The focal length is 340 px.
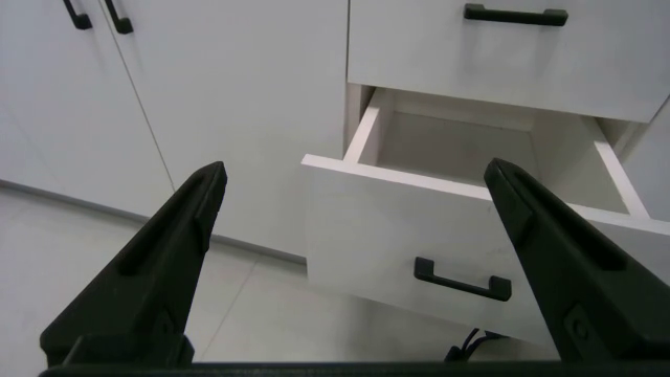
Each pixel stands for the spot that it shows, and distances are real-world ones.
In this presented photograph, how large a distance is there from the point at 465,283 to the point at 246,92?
0.41 m

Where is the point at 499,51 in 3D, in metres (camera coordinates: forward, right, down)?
(0.402, 0.195, -0.166)

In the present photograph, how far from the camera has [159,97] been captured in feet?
1.93

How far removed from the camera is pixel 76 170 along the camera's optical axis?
79.5 centimetres

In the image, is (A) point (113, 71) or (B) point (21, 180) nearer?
(A) point (113, 71)

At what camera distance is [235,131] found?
0.59m

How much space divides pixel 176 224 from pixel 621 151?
541 mm

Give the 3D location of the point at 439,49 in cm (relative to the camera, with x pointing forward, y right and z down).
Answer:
(41.8, 12.8, -17.5)

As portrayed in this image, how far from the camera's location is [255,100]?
53.5 cm

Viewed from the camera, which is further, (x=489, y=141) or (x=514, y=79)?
(x=489, y=141)

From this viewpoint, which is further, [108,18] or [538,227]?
[108,18]

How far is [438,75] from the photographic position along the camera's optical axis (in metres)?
0.44

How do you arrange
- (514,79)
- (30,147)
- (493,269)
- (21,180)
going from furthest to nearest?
(21,180) > (30,147) > (514,79) > (493,269)

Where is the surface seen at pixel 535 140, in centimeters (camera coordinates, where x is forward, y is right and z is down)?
(65.3, 38.4, -9.9)

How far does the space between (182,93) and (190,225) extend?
54.4cm

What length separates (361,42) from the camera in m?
0.44

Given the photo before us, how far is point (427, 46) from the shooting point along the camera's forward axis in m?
0.42

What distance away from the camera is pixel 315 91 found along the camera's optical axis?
49.8 centimetres

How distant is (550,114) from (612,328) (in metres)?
0.65

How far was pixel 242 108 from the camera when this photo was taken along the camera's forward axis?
1.812 feet

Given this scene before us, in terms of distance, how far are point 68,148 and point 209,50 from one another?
0.48 m

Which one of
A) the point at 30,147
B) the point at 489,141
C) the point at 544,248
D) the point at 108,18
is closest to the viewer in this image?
the point at 544,248

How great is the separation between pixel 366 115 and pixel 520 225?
15.52 inches
